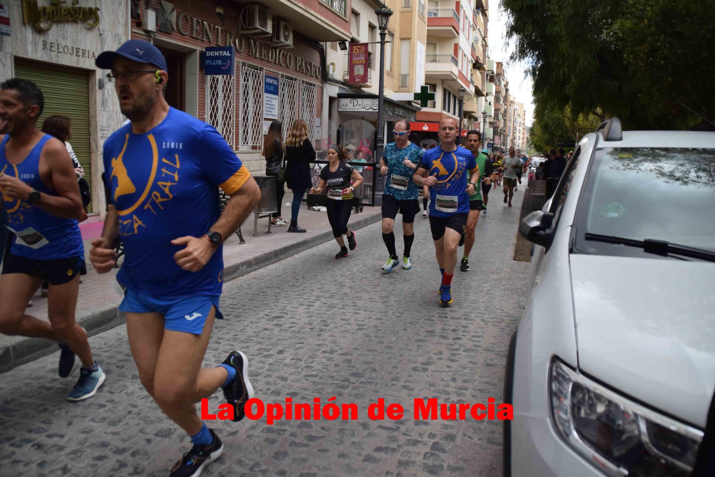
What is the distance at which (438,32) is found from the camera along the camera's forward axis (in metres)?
44.0

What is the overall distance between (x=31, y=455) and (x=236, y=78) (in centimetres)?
1416

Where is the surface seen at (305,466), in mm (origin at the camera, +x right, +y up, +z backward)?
(-260, -1151, -3168)

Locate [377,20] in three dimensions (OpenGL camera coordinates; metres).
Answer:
(0.87, 9.54, -27.45)

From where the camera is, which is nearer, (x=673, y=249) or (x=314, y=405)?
(x=673, y=249)

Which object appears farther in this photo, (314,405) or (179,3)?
(179,3)

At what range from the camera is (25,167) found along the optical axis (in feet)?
11.8

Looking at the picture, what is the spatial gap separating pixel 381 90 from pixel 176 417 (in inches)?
628

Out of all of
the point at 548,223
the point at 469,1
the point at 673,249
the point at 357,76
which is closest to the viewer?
the point at 673,249

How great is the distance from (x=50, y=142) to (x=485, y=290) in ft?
17.0

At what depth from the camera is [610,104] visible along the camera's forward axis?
1634 centimetres

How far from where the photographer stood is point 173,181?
2686 mm

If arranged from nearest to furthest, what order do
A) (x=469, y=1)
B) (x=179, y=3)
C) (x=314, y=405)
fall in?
(x=314, y=405)
(x=179, y=3)
(x=469, y=1)

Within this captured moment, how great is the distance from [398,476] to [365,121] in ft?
54.8

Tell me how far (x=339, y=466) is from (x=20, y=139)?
257cm

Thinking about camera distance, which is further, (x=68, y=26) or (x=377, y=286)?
(x=68, y=26)

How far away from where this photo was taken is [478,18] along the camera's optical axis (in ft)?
210

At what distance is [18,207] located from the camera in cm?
364

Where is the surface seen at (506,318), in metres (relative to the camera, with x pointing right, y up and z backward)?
(1.47, -0.79, -6.20)

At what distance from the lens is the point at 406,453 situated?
131 inches

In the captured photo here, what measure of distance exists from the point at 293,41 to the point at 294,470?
58.4 ft

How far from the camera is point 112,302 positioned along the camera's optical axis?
5969 millimetres

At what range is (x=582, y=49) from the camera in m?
14.8
